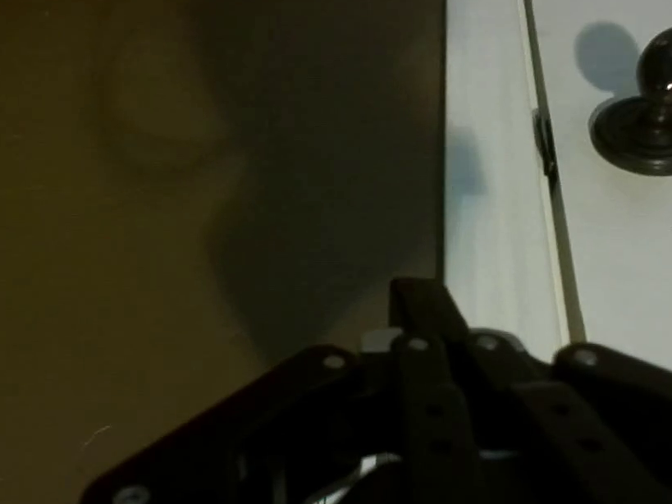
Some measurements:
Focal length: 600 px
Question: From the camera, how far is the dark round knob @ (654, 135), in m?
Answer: Around 0.363 m

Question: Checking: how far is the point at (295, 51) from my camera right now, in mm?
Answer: Around 489 mm

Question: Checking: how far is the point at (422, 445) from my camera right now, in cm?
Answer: Around 9.0 cm

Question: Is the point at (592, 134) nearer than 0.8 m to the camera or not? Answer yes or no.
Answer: Yes

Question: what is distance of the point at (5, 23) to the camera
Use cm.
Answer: Around 60.9 cm

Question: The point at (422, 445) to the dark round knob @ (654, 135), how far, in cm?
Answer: Around 33.9 cm

